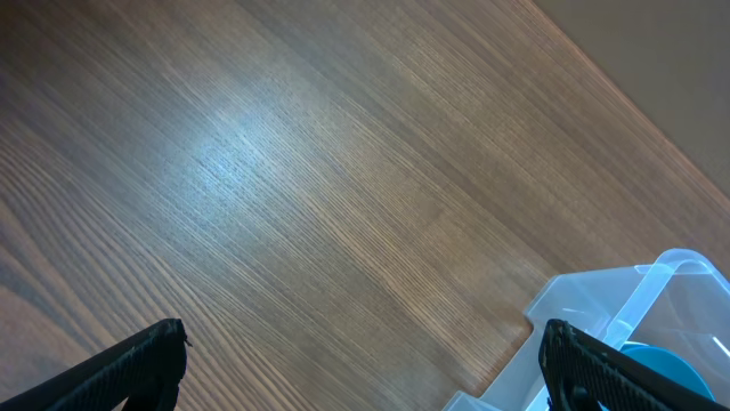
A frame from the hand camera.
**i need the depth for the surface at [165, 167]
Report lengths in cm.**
Around 34.3 centimetres

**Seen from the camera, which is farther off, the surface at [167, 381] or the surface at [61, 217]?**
The surface at [61, 217]

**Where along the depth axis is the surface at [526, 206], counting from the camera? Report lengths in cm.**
Around 40.5 centimetres

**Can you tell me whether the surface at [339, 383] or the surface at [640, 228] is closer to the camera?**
The surface at [339, 383]

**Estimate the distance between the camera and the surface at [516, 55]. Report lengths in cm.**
Around 43.7 centimetres

